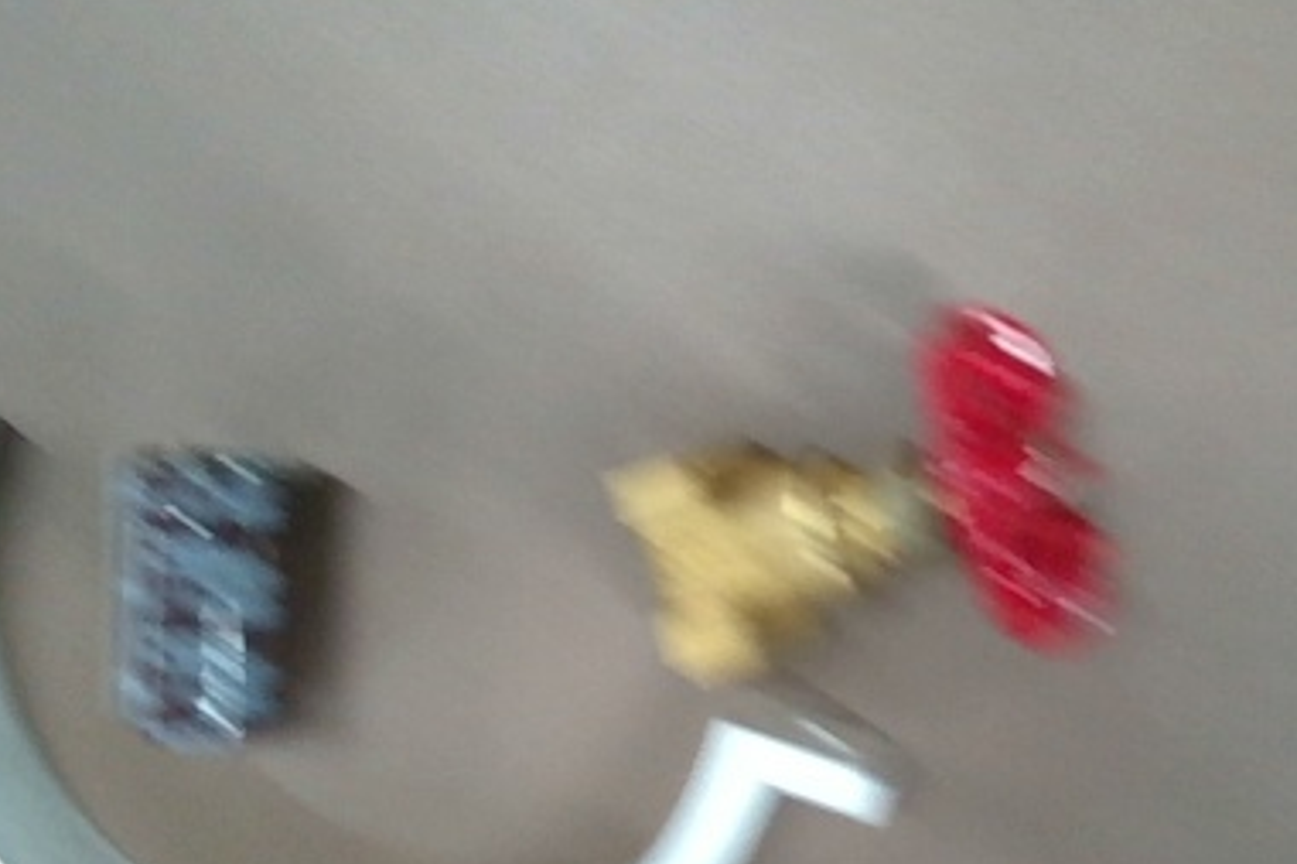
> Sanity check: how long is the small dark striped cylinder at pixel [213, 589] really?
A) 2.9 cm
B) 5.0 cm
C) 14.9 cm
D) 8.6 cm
B
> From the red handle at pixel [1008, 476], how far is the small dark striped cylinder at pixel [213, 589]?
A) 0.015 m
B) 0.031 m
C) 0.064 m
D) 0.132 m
D
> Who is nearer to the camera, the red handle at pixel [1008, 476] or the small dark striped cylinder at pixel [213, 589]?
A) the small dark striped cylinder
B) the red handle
B
